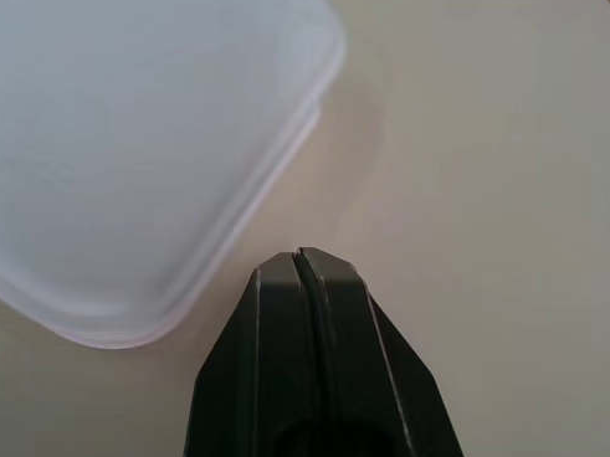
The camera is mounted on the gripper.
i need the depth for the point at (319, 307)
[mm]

68 millimeters.

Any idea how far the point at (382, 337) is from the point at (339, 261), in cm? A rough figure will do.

2 centimeters.

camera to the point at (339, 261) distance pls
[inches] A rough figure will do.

3 inches.

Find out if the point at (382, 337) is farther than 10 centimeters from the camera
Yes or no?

No.

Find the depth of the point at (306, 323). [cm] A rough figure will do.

7 centimeters.

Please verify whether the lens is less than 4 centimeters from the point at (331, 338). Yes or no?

No.

